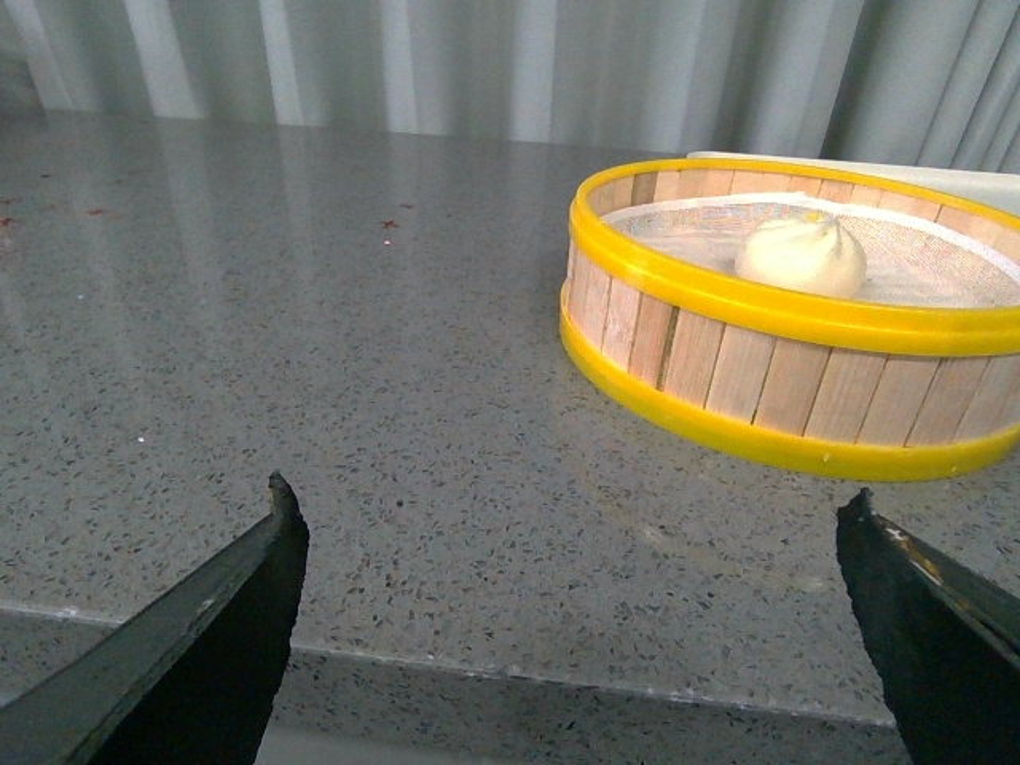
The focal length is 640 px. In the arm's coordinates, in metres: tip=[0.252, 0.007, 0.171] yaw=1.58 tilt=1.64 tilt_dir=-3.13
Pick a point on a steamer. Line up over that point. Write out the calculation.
Steamer: at (797, 327)
Where the gripper would land: below the picture
Error right in the picture: about 0.085 m
Error up in the picture: about 0.112 m
Picture right, in the arm's axes = (cos(yaw), sin(yaw)) = (cos(1.58), sin(1.58)) = (-0.009, 1.000)
Picture up, in the arm's axes = (-sin(yaw), cos(yaw)) = (-1.000, -0.009)
Move = error right * picture right + error up * picture up = 0.085 * (-0.009, 1.000) + 0.112 * (-1.000, -0.009) = (-0.113, 0.084) m
Goal = tip + move = (0.252, 0.007) + (-0.113, 0.084) = (0.139, 0.091) m
Length of the move = sqrt((-0.113)^2 + 0.084^2) = 0.141 m
Already lined up (within 0.02 m)? 0.141 >= 0.02, so no
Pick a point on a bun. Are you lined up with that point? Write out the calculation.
Bun: at (800, 254)
Where the gripper would land: below the picture
Error right in the picture: about 0.121 m
Error up in the picture: about 0.197 m
Picture right, in the arm's axes = (cos(yaw), sin(yaw)) = (cos(1.58), sin(1.58)) = (-0.009, 1.000)
Picture up, in the arm's axes = (-sin(yaw), cos(yaw)) = (-1.000, -0.009)
Move = error right * picture right + error up * picture up = 0.121 * (-0.009, 1.000) + 0.197 * (-1.000, -0.009) = (-0.198, 0.119) m
Goal = tip + move = (0.252, 0.007) + (-0.198, 0.119) = (0.054, 0.126) m
Length of the move = sqrt((-0.198)^2 + 0.119^2) = 0.231 m
Lined up (within 0.02 m)? 0.231 >= 0.02, so no
